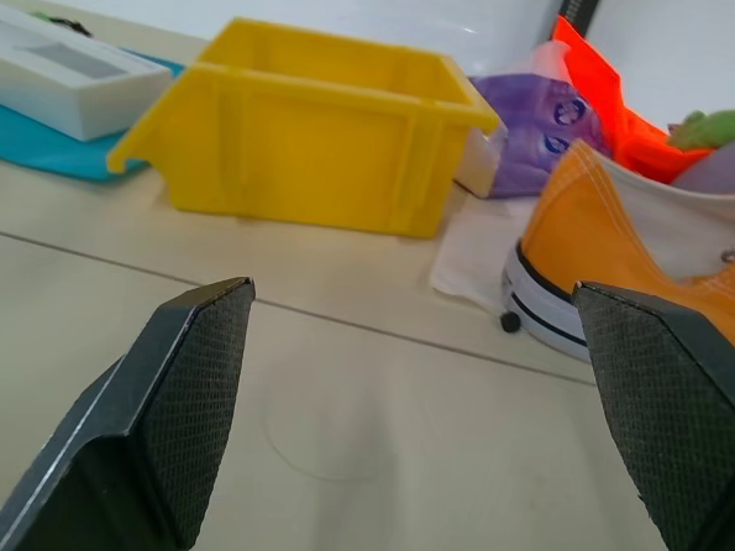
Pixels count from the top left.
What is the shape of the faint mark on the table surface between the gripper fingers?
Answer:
The faint mark has the shape of a curved arc.
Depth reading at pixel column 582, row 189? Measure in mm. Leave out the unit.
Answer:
224
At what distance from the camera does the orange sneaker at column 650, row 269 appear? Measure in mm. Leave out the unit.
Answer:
225
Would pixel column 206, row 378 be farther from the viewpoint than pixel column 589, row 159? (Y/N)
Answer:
N.
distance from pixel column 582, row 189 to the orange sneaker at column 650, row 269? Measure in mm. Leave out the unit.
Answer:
49
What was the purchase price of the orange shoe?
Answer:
The photo cannot show its price.
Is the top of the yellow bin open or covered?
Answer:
The top of the yellow bin is open.
